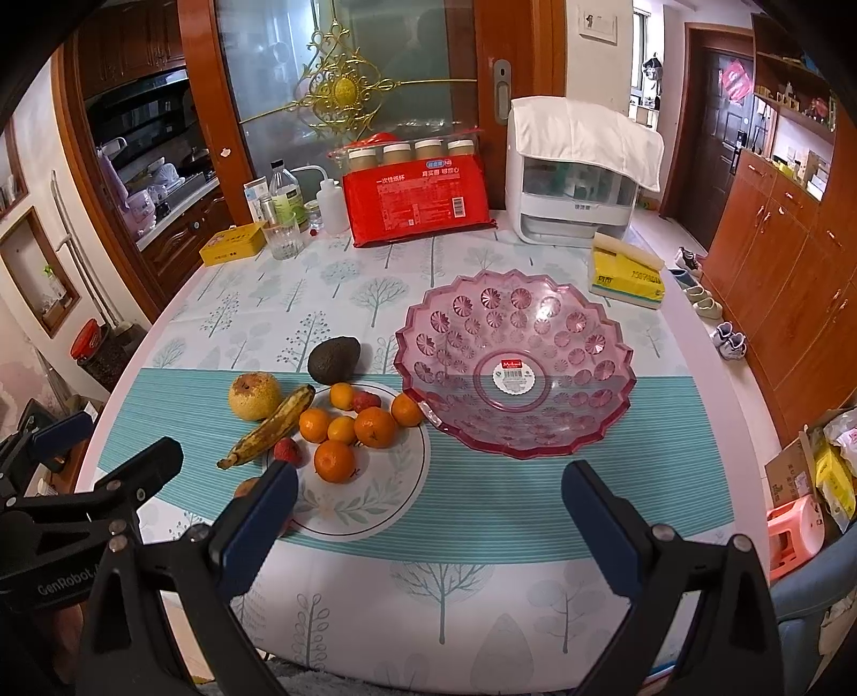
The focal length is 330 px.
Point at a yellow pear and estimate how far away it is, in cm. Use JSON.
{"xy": [253, 395], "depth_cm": 35.0}
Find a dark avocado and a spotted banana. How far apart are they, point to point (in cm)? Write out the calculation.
Dark avocado: pixel (333, 359), depth ≈ 38.6 cm
Spotted banana: pixel (271, 427), depth ≈ 35.0 cm
Offset in the image plane ≈ 10.7 cm
Depth offset = 38.6 − 35.0 = 3.6 cm
Total distance = √(offset in the image plane² + depth offset²) = √(10.7² + 3.6²) = 11.3 cm
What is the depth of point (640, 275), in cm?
44.9
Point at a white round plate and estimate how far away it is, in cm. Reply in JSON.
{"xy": [386, 498], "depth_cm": 32.4}
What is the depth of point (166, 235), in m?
1.129
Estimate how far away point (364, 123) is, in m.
0.596
